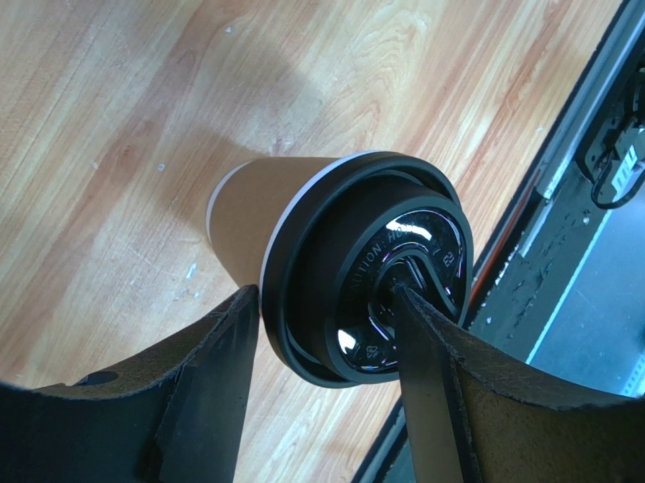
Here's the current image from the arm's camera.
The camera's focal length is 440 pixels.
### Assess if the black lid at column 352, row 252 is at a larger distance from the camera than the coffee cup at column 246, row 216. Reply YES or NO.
NO

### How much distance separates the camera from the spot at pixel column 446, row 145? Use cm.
29.9cm

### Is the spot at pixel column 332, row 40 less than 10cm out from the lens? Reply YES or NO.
NO

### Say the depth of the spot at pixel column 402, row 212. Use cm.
13.5cm

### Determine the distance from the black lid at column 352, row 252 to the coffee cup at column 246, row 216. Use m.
0.053m

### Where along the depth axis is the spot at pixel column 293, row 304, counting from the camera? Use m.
0.134m

